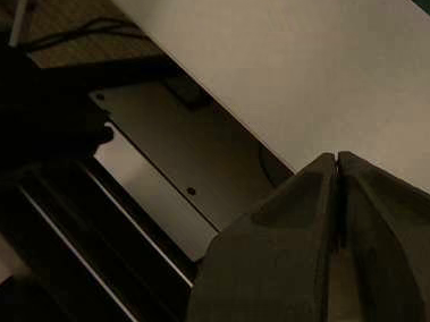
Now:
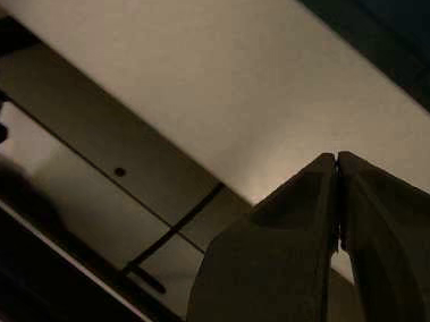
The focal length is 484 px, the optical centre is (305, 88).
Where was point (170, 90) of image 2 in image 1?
[258, 88]
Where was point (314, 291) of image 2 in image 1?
on the gripper
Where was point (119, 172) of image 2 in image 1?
[191, 191]
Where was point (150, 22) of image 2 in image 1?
[249, 33]
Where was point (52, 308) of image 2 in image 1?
[135, 273]
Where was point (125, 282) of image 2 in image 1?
[193, 268]
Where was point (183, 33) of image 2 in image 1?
[274, 41]
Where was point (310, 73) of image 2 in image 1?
[370, 71]
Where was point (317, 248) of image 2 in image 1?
on the gripper
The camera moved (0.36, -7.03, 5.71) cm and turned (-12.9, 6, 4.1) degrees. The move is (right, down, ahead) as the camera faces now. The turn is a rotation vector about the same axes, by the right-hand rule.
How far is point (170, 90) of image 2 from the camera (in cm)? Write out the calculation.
Same point in image 1: (258, 88)
Lens distortion: small
With the camera's turn undone = (258, 88) rotated by (12.9, -6, -4.1) degrees = (200, -18)
Shift in y = -18 − 90 = -108 px
Pixels from centre = -18 − 88 = -106 px
Depth = (focal length × move down − pixels from centre × move ahead) ÷ shift = (484 × (-7.03) − (-106) × 5.71) ÷ (-108) = (-3402.52 − (-605.26)) ÷ (-108) = -2797.26 ÷ (-108) = 25.9 cm
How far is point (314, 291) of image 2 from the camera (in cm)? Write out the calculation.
Same point in image 1: it moves with the camera, so can't triangulate
Depth ≈ 7.0 cm
